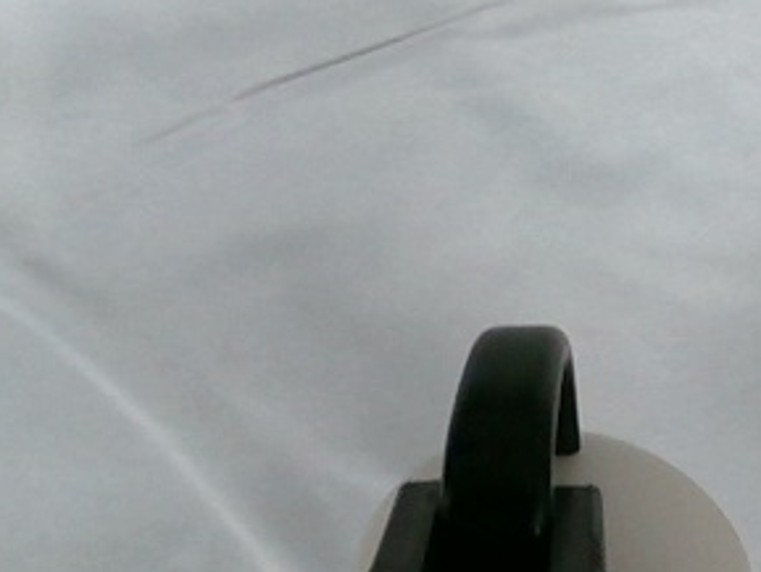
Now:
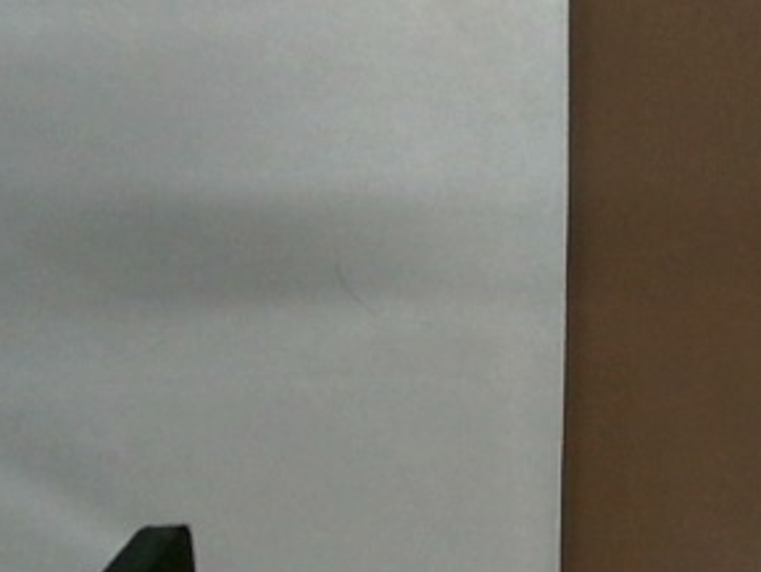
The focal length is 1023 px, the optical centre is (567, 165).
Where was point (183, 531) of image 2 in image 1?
on the gripper
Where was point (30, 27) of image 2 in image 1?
[695, 228]
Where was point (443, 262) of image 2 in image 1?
out of view
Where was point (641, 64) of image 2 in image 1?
out of view
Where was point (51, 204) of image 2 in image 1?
[721, 370]
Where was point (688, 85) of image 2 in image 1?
out of view
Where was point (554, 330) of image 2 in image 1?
out of view
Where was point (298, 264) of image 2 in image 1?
out of view
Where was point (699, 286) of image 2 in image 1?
out of view
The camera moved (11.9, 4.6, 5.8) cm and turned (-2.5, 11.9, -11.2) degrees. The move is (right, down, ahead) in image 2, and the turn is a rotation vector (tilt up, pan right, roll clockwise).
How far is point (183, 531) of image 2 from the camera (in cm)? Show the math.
In image 1: it moves with the camera, so can't triangulate
Depth: about 14.8 cm
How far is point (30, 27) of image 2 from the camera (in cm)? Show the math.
In image 1: (695, 228)
Lens distortion: small
Without the rotation = (695, 228) rotated by (2.5, -11.9, 11.2) degrees = (473, 186)
Parallax in x = 473 - 30 = 443 px
Pixels from centre = 473 - 567 = -94 px
Depth = (focal length * move right - pixels from centre * move ahead) / parallax = (1023 * 11.9 - (-94) * 5.8) / 443 = (12173.7 - (-545.2)) / 443 = 12718.9 / 443 = 28.7 cm
